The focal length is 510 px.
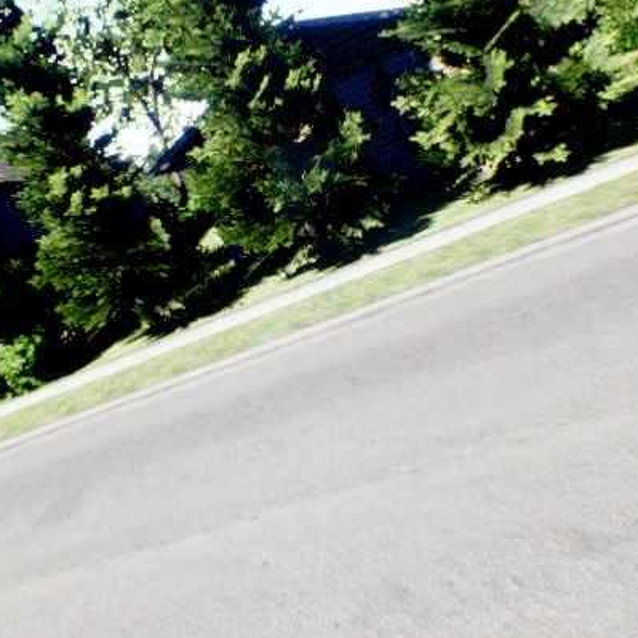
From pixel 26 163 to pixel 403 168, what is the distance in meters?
10.9

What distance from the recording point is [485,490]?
4.31m

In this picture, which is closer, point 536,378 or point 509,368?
point 536,378

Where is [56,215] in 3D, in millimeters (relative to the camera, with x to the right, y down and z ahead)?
(-6817, -2735, 12780)

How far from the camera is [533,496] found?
405cm

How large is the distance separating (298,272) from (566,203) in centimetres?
722

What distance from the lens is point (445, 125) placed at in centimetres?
1130

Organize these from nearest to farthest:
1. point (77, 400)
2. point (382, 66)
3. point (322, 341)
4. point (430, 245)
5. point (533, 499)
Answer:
1. point (533, 499)
2. point (322, 341)
3. point (430, 245)
4. point (77, 400)
5. point (382, 66)

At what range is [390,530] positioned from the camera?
4363 millimetres

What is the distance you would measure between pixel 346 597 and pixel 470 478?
4.40ft

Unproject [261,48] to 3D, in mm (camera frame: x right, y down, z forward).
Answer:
(-1276, -6001, 10539)

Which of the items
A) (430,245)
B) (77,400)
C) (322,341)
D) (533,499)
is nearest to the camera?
(533,499)

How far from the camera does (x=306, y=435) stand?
20.4 ft

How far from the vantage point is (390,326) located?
810cm

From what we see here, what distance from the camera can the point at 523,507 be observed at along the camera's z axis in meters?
4.00

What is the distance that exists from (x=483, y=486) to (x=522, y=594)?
3.16ft

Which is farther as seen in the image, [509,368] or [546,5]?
[546,5]

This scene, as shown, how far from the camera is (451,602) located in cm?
360

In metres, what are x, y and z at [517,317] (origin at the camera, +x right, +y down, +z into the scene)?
(2.49, -0.07, 6.62)

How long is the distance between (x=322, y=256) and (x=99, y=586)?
31.8ft

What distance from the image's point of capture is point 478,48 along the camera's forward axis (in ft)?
36.7

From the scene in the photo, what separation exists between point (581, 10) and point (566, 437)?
1022 centimetres

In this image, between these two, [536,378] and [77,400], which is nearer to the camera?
[536,378]
